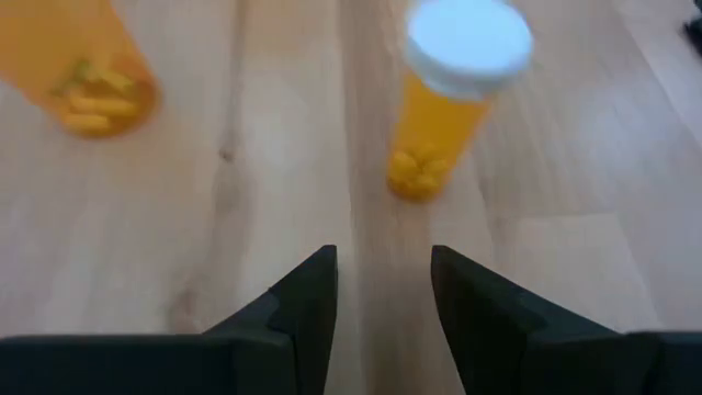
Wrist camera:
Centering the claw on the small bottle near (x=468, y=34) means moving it 0.01 meters to the right and 0.06 meters up.
